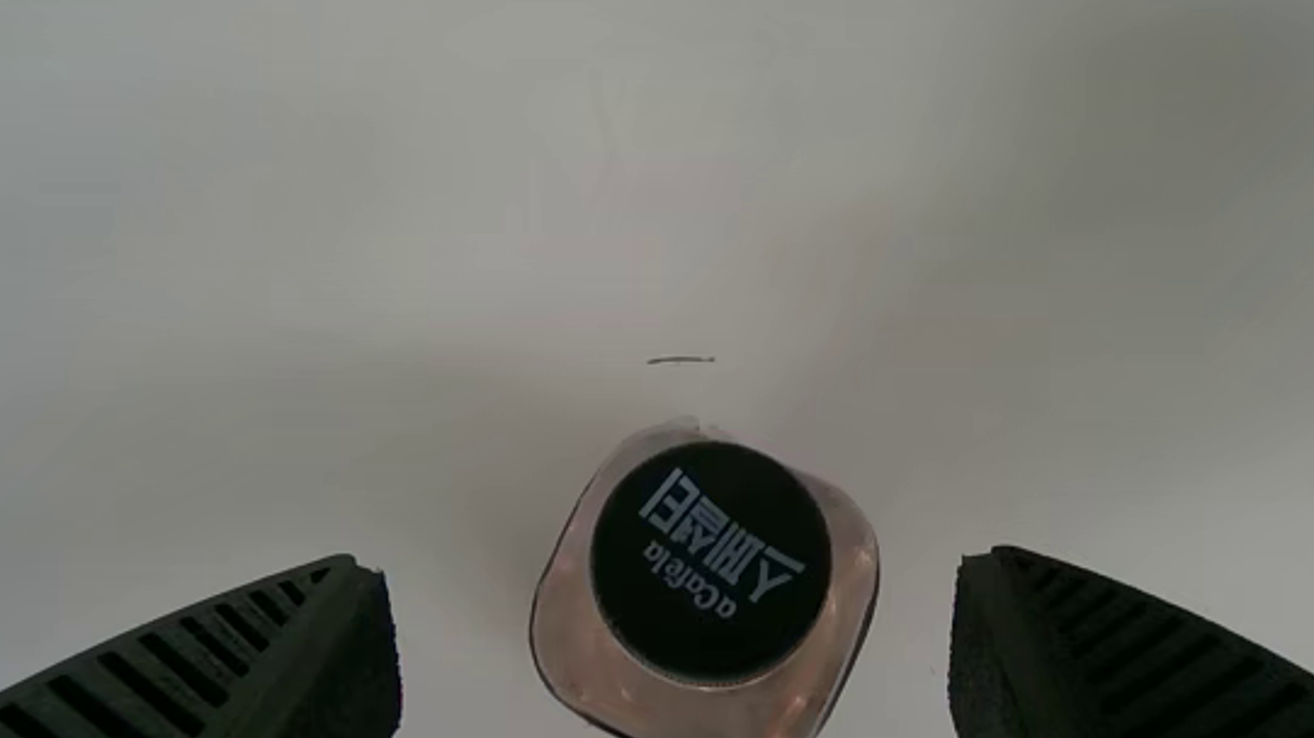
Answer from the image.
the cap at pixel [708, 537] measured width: 4.0 cm
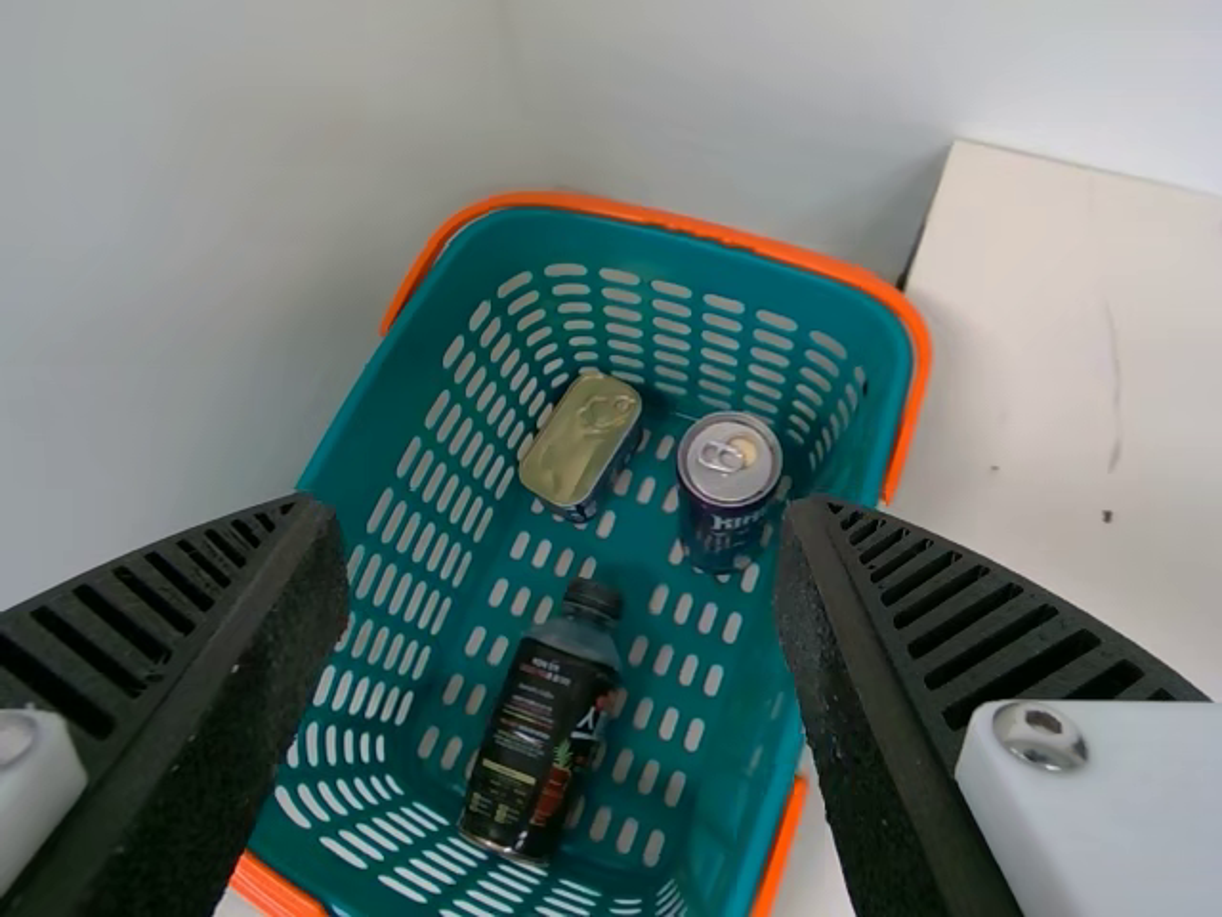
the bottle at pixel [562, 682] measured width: 6.4 cm
